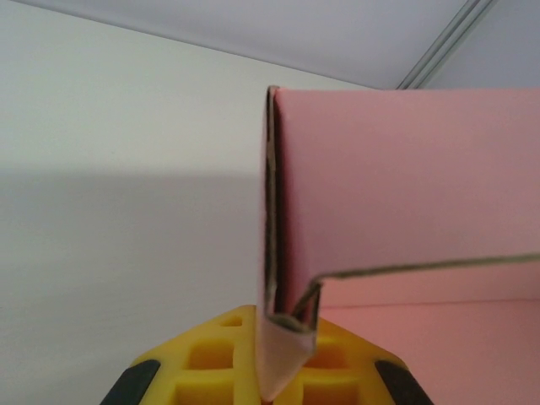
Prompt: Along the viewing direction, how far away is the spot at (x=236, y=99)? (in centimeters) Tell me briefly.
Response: From the viewpoint of this photo, the spot at (x=236, y=99) is 43.4 centimeters away.

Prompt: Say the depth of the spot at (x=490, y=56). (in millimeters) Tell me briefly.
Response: From the lens, the spot at (x=490, y=56) is about 657 millimeters away.

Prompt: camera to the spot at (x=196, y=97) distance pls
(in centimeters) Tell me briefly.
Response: From where the picture was taken, the spot at (x=196, y=97) is about 39.6 centimeters away.

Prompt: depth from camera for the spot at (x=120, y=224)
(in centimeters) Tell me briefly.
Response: The spot at (x=120, y=224) lies at roughly 24.7 centimeters from the camera.

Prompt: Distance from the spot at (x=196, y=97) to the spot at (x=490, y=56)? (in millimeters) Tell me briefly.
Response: The distance of the spot at (x=490, y=56) from the spot at (x=196, y=97) is about 617 millimeters.

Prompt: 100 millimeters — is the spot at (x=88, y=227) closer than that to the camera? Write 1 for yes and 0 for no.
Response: 0

